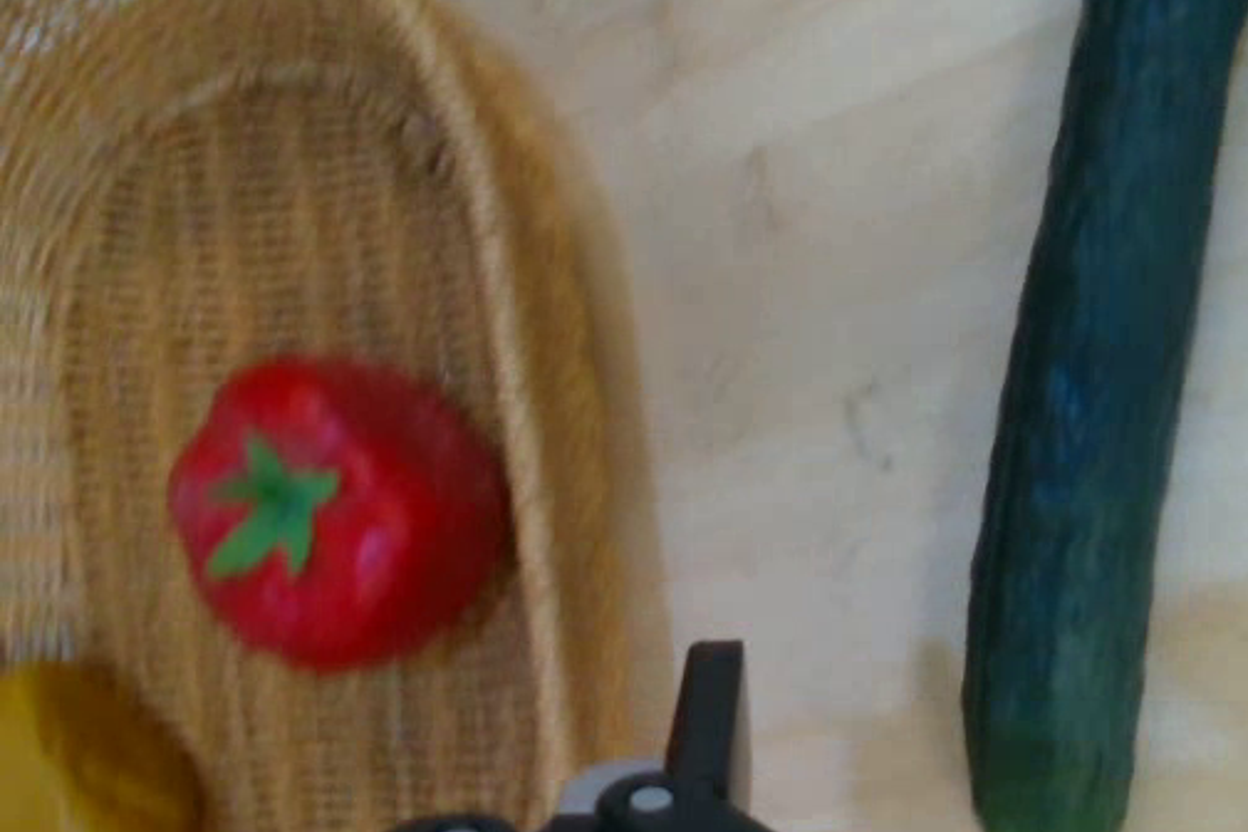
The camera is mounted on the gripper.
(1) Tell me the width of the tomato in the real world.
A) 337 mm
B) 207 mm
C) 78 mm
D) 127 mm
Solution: C)
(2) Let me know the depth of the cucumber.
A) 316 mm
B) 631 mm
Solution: A)
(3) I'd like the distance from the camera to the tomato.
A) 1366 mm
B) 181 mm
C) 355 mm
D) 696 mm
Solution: C)
